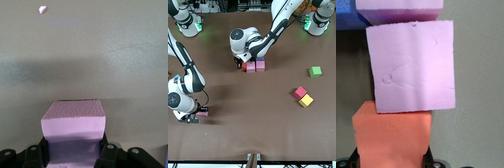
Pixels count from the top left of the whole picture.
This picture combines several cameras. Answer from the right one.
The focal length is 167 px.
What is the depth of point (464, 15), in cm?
16.4
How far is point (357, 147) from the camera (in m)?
0.124
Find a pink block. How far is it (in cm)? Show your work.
Position in the image: (414, 70)
Edge pixels: (409, 22), (415, 111)
Size in pixels = √((415 - 409)² + (111 - 22)²) = 89 px
Physical size ≈ 6.2 cm
Distance = focal length × physical size / size in pixels = 167 × 6.2 / 89 = 11.6 cm
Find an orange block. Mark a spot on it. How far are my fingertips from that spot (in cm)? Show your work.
Where the fingertips would meet: pixel (394, 156), depth ≈ 16.4 cm
Orange block: pixel (391, 145), depth ≈ 12.4 cm
Ahead = object depth - fingertip depth = 12.4 - 16.4 = -4.0 cm
Right of the fingertips ≈ 0.0 cm
Down from the fingertips ≈ -2.3 cm
Distance = √(ahead² + right² + down²) = √((-4.0)² + 0.0² + (-2.3)²) = 4.6 cm
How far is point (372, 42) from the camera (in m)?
0.114
